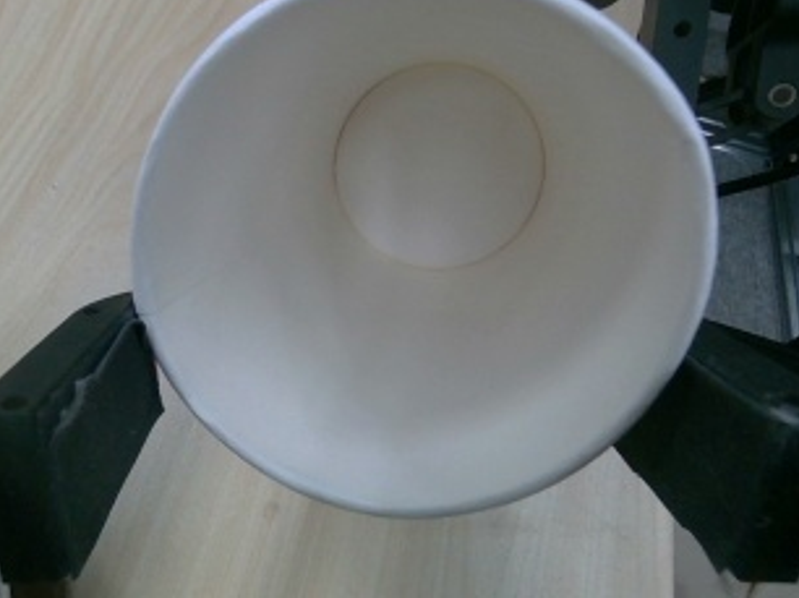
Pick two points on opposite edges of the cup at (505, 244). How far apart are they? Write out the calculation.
Physical span ~ 7.4 cm
Edge pixels: (134, 244), (714, 244)
Span in the image = 714 - 134 = 580 px
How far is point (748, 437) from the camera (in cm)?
6.2
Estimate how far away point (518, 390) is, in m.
0.088
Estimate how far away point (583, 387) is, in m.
0.080
